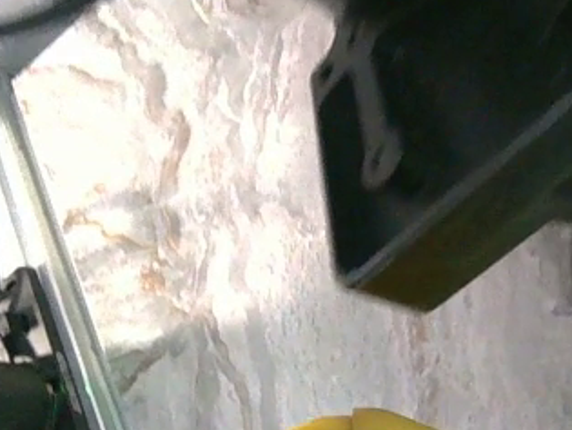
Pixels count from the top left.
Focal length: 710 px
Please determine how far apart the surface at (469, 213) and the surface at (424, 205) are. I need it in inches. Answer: 0.2 inches
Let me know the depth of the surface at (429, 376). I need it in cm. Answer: Looks like 36.1 centimetres.
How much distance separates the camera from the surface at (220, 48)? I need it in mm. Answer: Roughly 488 millimetres from the viewpoint.
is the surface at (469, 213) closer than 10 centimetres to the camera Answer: yes
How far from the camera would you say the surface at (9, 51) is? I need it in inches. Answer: I'd estimate 24.1 inches.
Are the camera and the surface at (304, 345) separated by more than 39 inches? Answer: no
